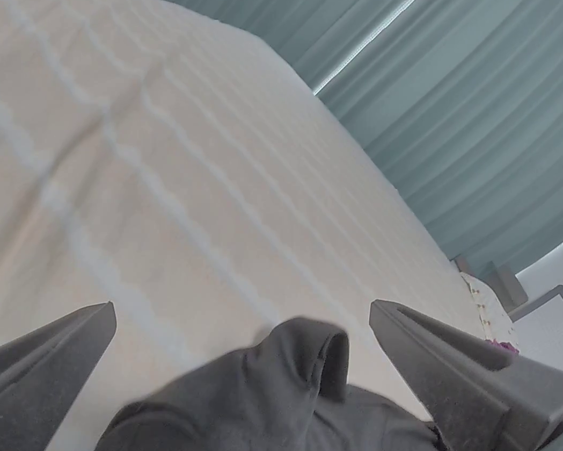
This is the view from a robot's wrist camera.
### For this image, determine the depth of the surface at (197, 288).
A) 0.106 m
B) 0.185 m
B) 0.185 m

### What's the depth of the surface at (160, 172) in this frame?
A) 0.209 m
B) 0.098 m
A) 0.209 m

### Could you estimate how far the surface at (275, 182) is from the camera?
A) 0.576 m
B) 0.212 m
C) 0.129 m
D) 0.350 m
D) 0.350 m

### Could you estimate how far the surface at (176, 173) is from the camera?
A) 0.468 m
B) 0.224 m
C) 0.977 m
B) 0.224 m

